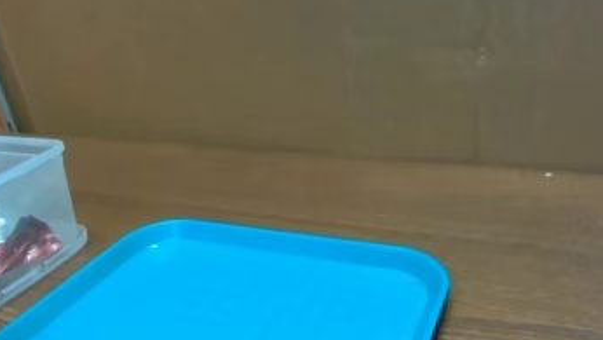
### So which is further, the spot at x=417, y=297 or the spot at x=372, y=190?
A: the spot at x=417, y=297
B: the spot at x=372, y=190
B

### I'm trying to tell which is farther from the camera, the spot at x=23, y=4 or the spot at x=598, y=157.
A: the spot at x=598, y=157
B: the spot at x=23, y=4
B

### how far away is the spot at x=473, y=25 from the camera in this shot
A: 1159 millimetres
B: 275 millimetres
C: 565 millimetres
C

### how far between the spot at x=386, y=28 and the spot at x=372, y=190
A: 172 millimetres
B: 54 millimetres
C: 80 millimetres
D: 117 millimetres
A

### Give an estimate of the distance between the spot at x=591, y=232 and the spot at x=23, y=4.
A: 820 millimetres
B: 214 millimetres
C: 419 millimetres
A

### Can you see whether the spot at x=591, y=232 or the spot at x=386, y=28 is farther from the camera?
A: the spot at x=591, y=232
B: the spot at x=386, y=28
B

